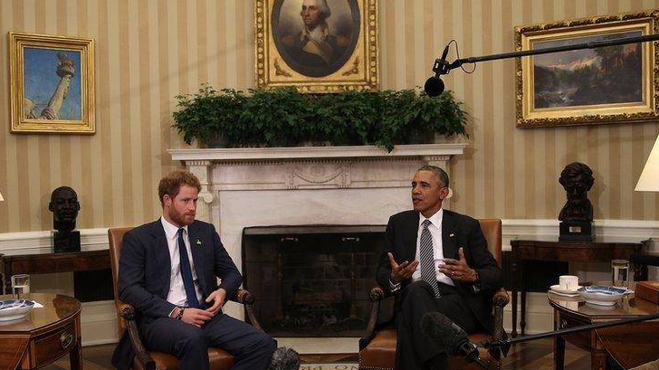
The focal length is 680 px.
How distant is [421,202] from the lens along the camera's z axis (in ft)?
12.6

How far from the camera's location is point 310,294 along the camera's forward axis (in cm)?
564

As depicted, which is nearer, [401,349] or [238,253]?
[401,349]

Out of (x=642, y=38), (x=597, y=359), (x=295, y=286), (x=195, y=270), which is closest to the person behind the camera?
(x=642, y=38)

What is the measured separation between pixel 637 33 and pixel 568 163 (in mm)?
1148

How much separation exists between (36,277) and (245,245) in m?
1.76

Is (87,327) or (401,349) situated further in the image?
(87,327)

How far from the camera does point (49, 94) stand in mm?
5594

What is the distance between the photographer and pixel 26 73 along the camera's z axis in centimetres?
551

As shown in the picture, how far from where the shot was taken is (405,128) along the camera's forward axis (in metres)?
5.59

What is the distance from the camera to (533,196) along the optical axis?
5.86m

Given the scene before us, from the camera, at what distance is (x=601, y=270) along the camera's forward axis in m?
5.68

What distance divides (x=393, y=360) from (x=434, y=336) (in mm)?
1954

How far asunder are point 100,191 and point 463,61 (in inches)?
159

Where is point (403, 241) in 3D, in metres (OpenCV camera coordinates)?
(0.43, 0.33, 3.93)

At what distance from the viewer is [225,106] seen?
18.0ft

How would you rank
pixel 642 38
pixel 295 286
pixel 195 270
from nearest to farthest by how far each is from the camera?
1. pixel 642 38
2. pixel 195 270
3. pixel 295 286

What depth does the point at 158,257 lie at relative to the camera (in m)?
3.59

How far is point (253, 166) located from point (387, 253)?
218 cm

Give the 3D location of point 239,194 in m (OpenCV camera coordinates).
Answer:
(-0.77, 0.08, 5.76)

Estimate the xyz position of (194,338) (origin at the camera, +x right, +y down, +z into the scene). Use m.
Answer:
(-0.65, 0.74, 3.22)

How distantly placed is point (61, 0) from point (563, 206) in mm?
4536
